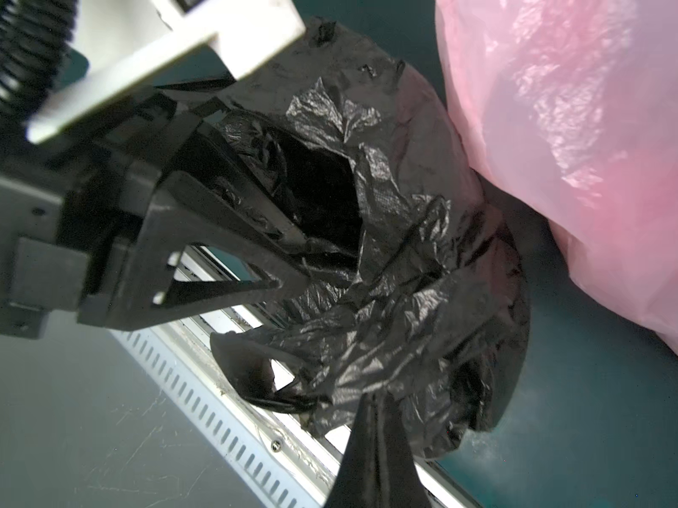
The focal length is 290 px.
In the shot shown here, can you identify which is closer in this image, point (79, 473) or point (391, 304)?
point (391, 304)

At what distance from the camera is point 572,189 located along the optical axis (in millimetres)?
127

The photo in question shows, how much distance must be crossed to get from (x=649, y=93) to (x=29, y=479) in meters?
0.682

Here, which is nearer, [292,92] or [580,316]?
[292,92]

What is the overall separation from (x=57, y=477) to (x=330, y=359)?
0.456 m

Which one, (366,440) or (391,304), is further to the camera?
(391,304)

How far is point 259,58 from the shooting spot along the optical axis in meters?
0.103

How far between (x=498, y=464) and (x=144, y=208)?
281 mm

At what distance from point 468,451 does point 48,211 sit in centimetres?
28.1

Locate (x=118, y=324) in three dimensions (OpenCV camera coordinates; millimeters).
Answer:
(-84, 25, 120)

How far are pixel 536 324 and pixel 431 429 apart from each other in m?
0.127

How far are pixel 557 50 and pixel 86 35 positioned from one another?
0.177 m

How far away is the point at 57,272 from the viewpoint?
96 mm

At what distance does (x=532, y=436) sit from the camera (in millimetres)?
208

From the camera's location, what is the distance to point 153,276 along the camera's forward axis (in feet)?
0.375

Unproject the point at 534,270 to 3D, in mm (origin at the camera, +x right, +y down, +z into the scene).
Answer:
(155, 12, 210)

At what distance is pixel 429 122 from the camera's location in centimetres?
13.1

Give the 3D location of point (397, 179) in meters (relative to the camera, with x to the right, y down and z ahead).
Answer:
(0.026, -0.030, 0.121)

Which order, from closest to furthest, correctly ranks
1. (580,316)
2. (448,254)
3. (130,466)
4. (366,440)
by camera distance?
1. (366,440)
2. (448,254)
3. (580,316)
4. (130,466)

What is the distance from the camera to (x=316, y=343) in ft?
0.531

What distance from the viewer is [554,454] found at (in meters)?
0.203

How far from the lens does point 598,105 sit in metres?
0.113

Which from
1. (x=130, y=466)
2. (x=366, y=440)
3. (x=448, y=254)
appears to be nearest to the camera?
(x=366, y=440)
